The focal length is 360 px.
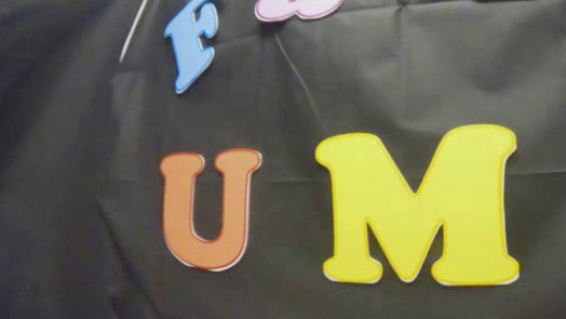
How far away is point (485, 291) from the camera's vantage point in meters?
0.455

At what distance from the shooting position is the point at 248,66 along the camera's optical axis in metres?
0.791

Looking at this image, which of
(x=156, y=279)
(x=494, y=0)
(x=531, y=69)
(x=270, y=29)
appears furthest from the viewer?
(x=156, y=279)

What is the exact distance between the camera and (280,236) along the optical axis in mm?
683

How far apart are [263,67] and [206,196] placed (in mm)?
352

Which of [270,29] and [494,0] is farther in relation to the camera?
[270,29]

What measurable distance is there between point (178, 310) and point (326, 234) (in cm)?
52.5

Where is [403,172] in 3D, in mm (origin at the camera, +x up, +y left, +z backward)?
(-24, -203, -557)

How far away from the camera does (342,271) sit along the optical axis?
60.2 centimetres

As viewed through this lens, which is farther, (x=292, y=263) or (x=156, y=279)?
(x=156, y=279)

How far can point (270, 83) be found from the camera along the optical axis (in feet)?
2.456

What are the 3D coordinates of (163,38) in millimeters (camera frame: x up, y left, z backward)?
(423, 415, -1003)

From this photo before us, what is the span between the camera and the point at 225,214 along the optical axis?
76.7 cm

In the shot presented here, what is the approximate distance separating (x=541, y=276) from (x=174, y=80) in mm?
1004

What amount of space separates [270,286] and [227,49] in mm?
635

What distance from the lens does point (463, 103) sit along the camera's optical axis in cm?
51.3

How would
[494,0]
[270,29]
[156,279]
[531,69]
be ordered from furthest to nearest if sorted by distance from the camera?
[156,279] → [270,29] → [494,0] → [531,69]

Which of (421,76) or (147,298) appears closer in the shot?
(421,76)

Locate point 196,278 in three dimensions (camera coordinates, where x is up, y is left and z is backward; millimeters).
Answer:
(-316, 236, -798)

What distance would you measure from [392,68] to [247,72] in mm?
348

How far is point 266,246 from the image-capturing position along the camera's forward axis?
69.9 centimetres

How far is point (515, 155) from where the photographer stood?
0.453 meters

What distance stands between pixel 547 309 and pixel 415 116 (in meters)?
0.447
